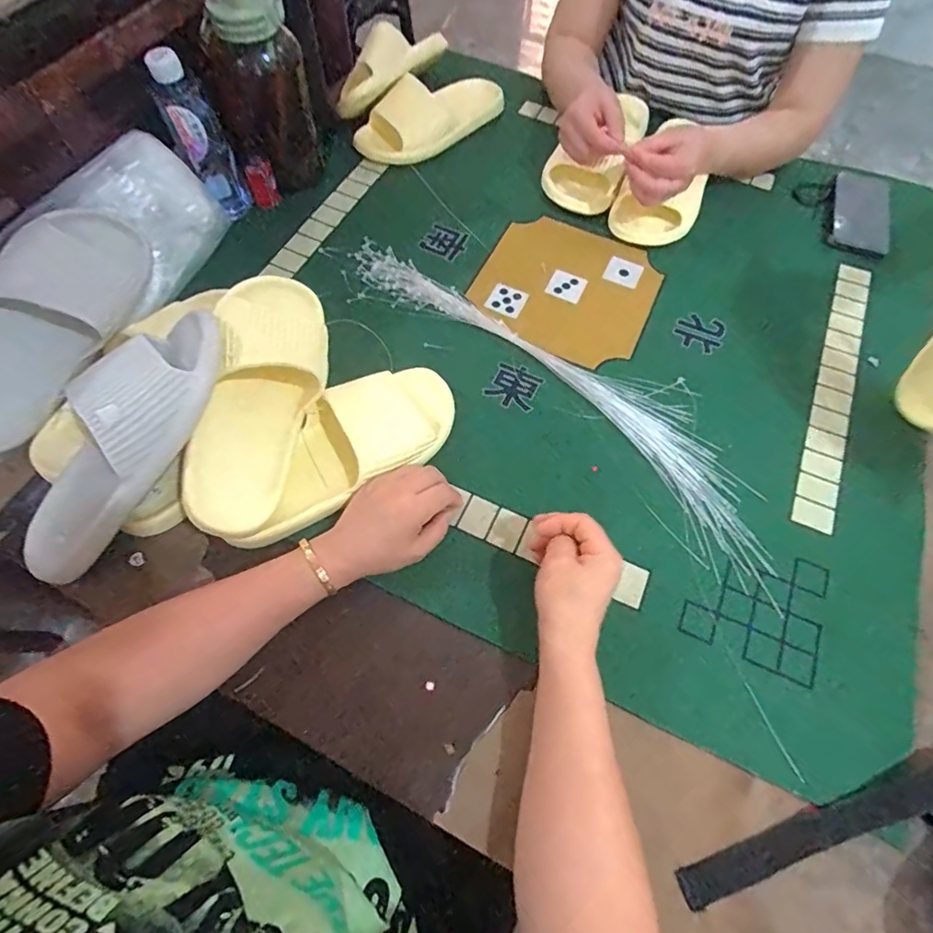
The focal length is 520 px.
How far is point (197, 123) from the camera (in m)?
0.61
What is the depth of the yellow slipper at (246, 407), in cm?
48.7
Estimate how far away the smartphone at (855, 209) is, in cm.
72.3
